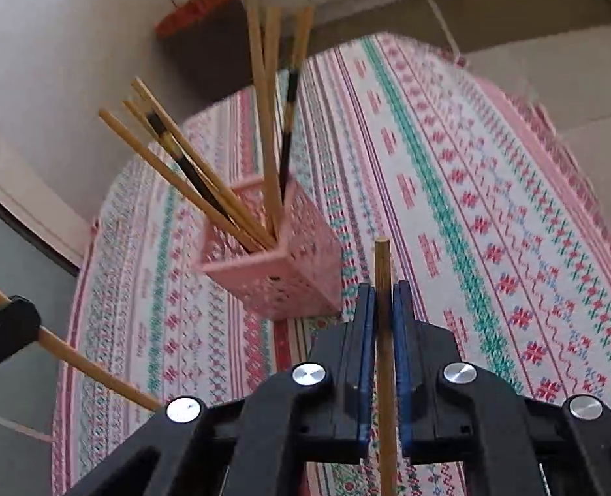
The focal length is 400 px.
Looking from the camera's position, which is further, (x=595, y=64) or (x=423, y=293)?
(x=595, y=64)

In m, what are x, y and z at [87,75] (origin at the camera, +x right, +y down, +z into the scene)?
(-0.488, -0.341, 0.716)

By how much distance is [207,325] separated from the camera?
0.374m

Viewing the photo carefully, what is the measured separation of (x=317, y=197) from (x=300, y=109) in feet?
0.479

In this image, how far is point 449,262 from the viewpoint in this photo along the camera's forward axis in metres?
0.298

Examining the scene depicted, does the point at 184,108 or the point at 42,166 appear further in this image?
the point at 184,108

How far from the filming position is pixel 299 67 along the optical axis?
0.229 meters

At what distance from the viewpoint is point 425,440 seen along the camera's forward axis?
0.066 m

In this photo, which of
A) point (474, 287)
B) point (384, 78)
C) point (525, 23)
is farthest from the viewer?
point (525, 23)

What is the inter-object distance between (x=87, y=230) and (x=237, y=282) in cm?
43.5

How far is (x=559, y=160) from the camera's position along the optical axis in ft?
0.976

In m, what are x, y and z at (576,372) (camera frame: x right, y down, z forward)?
(0.172, 0.089, 0.212)

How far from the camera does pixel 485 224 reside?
0.981ft

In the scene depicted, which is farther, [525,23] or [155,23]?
[155,23]

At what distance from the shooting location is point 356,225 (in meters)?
0.357

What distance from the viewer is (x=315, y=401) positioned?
0.257 ft

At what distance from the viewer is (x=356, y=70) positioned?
473 millimetres

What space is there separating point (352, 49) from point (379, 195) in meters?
0.256

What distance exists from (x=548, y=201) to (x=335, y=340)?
10.54 inches

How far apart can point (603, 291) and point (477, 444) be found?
0.242m

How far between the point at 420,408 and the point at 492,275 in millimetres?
234

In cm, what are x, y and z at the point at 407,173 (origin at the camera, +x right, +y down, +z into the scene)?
(9.5, -6.9, 36.1)

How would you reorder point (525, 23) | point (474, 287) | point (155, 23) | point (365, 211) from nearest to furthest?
point (474, 287)
point (365, 211)
point (525, 23)
point (155, 23)
